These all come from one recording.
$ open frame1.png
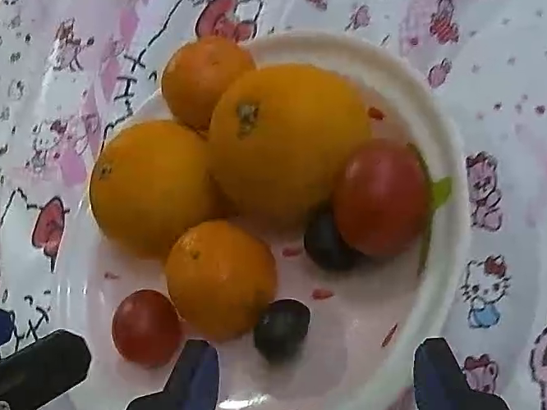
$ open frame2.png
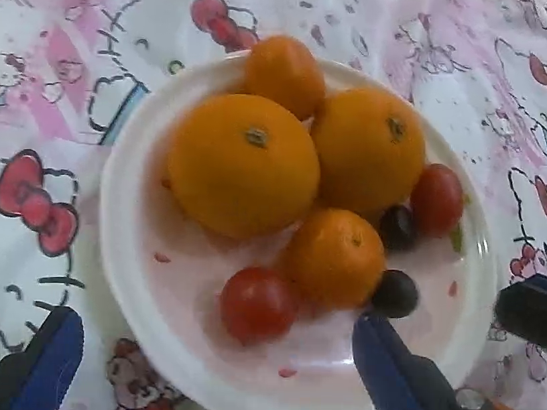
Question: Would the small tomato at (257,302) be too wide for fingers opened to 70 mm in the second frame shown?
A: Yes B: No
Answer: B

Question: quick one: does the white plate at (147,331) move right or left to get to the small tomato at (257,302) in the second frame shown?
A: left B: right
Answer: B

